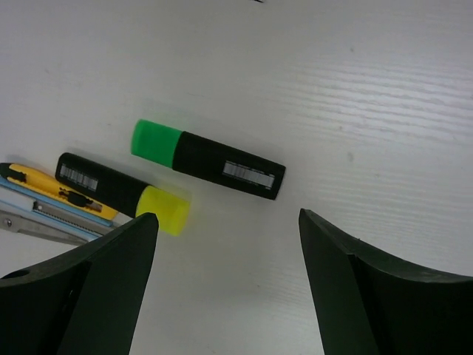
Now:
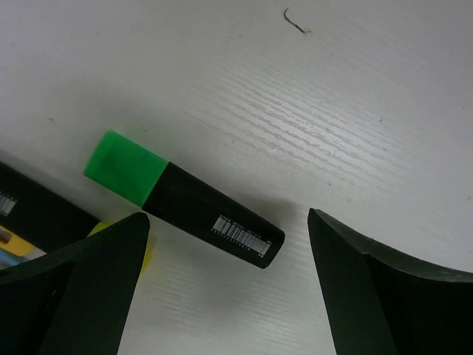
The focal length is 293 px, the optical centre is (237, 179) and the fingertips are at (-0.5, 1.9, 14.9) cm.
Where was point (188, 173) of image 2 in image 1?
[198, 136]
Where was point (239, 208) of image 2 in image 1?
[241, 153]
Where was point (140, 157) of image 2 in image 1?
[162, 133]
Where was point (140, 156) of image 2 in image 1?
[162, 132]
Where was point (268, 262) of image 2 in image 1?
[275, 193]
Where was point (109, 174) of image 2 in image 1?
[146, 150]
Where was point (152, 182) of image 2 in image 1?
[173, 148]
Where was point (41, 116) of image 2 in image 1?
[102, 124]
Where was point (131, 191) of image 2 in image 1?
[162, 158]
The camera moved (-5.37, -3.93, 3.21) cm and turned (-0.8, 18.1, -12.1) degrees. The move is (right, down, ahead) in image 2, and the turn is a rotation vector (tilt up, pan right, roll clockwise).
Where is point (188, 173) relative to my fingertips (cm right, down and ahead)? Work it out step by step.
In image 1: (198, 136)
Lens distortion: small
Corrected for the turn = (198, 136) rotated by (0.8, -18.1, 12.1) degrees = (109, 109)
Parallax in x = 109 - 188 = -79 px
Pixels from centre = 109 - 237 = -128 px
Depth = (focal length * move right - pixels from centre * move ahead) / parallax = (293 * (-5.37) - (-128) * 3.21) / (-79) = (-1573.41 - (-410.88)) / (-79) = -1162.53 / (-79) = 14.7 cm
Right of the camera = (x - centre x) * depth / focal length = (188 - 237) * 14.7 / 293 = -2.5 cm
Down from the camera = (y - centre y) * depth / focal length = (173 - 179) * 14.7 / 293 = -0.3 cm
From the fingertips = (right, down, depth) - fingertips = (-2.5, -0.3, 14.7) - (-0.5, 1.9, 14.9) = (-2.0, -2.2, -0.2) cm
Is that point where the fingertips would close? no
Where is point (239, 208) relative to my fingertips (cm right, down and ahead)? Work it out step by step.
In image 1: (241, 153)
Lens distortion: small
Corrected for the turn = (241, 153) rotated by (0.8, -18.1, 12.1) degrees = (153, 139)
Parallax in x = 153 - 239 = -86 px
Pixels from centre = 153 - 237 = -84 px
Depth = (focal length * move right - pixels from centre * move ahead) / parallax = (293 * (-5.37) - (-84) * 3.21) / (-86) = (-1573.41 - (-269.64)) / (-86) = -1303.77 / (-86) = 15.2 cm
Right of the camera = (x - centre x) * depth / focal length = (239 - 237) * 15.2 / 293 = 0.1 cm
Down from the camera = (y - centre y) * depth / focal length = (208 - 179) * 15.2 / 293 = 1.5 cm
From the fingertips = (right, down, depth) - fingertips = (0.1, 1.5, 15.2) - (-0.5, 1.9, 14.9) = (0.6, -0.4, 0.3) cm
Is that point where the fingertips would close? yes
